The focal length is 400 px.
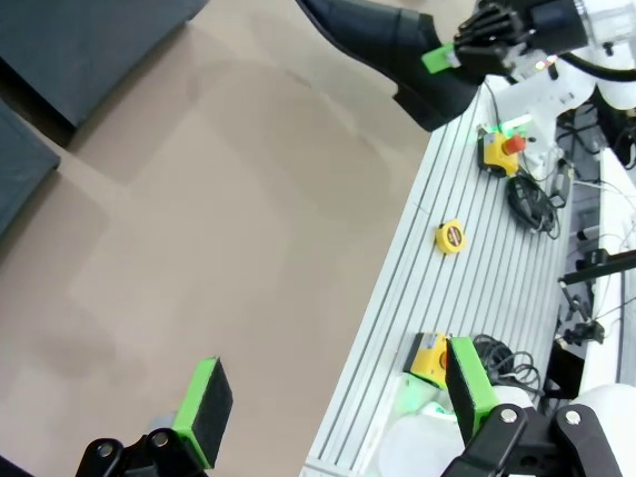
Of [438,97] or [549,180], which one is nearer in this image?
[438,97]

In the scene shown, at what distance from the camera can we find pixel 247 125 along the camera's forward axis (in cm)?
44.7

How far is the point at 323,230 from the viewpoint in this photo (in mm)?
463

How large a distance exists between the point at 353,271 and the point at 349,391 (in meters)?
0.23

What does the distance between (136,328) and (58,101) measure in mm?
219

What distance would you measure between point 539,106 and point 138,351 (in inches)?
36.07

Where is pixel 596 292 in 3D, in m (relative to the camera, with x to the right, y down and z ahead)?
(0.694, 0.135, 0.835)

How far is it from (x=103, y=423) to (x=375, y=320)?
43.8 cm

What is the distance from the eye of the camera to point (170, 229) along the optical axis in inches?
15.11

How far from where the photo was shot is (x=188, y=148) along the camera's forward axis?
40.9cm

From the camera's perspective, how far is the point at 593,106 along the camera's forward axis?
234.7 centimetres

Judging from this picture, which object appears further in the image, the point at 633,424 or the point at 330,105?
the point at 330,105

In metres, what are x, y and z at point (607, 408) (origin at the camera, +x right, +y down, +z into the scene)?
(0.301, 0.178, 0.317)

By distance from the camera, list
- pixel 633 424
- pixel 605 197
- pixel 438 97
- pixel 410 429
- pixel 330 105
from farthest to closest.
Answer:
1. pixel 605 197
2. pixel 410 429
3. pixel 330 105
4. pixel 438 97
5. pixel 633 424

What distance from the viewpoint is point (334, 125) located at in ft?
1.66

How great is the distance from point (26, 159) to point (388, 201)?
1.366ft

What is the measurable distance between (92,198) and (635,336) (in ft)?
4.26

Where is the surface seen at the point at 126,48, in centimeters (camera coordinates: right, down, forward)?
(-18.5, -18.2, 32.9)

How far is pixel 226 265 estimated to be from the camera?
40.3 centimetres

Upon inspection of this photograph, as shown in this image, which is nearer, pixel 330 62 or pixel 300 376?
pixel 300 376

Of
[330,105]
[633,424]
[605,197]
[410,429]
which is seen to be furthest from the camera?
[605,197]

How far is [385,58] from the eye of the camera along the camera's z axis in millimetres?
415

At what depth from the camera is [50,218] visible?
0.33 m
